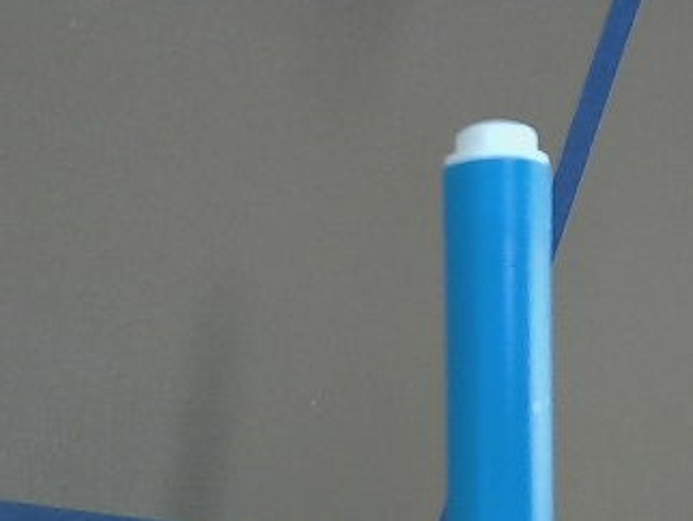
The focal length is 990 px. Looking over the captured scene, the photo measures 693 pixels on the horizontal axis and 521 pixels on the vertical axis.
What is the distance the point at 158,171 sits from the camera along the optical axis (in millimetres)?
309

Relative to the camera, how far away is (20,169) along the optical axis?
301 mm

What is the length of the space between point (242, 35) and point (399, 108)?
0.054 m

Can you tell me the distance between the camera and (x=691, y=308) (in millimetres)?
362

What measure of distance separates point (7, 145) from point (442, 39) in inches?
5.31

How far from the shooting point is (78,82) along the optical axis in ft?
0.979

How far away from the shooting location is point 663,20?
0.331 m

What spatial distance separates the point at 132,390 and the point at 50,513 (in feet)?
0.164

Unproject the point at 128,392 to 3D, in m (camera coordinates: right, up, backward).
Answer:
(-0.071, -0.043, -0.325)

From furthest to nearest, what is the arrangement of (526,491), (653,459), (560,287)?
(653,459)
(560,287)
(526,491)

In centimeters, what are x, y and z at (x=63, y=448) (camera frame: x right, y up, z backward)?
(-9.1, -6.1, -32.5)

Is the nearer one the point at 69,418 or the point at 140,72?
the point at 140,72

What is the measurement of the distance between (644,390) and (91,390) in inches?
7.86

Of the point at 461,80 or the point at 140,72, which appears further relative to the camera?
the point at 461,80

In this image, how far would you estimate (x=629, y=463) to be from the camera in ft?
1.229

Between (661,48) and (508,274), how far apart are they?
9.29 inches

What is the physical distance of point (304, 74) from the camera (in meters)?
0.311

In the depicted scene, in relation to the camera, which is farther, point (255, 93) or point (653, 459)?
point (653, 459)

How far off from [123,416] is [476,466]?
0.723 feet

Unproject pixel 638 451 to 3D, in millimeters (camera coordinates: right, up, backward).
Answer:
(113, -74, -374)

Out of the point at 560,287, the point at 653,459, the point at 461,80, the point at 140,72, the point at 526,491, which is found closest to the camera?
the point at 526,491

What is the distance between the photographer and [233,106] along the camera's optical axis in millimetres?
309

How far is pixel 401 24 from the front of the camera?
0.314m
